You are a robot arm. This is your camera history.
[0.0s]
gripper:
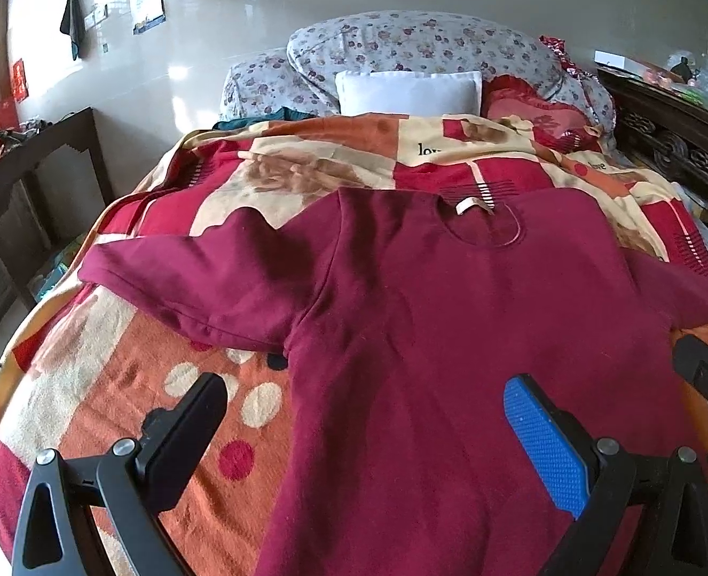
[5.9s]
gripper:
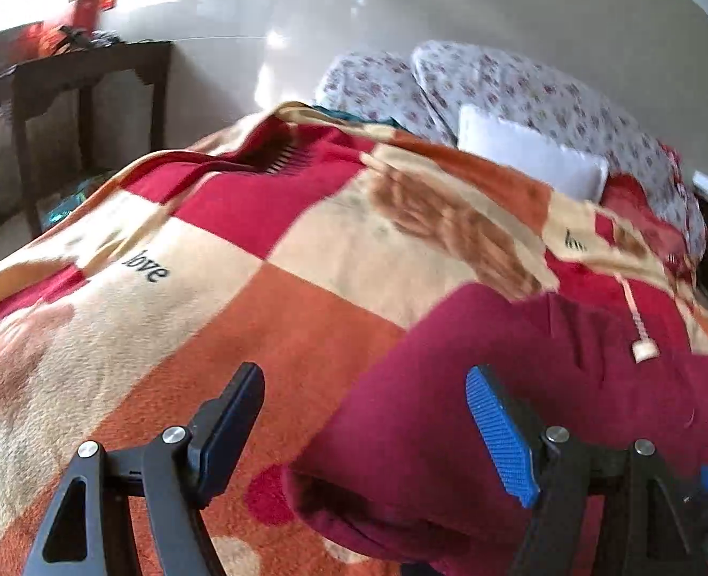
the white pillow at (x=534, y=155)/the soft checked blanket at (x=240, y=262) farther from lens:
the white pillow
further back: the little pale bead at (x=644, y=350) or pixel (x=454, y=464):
the little pale bead at (x=644, y=350)
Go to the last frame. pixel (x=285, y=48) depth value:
998 mm
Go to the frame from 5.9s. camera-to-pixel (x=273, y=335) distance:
188 mm
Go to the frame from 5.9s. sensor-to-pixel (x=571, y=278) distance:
332 mm
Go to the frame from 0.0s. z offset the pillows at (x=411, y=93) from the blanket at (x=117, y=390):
505 mm
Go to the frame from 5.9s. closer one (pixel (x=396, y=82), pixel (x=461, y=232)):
pixel (x=461, y=232)
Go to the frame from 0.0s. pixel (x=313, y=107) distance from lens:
835 mm
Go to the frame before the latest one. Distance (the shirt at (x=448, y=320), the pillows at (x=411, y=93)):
722 mm
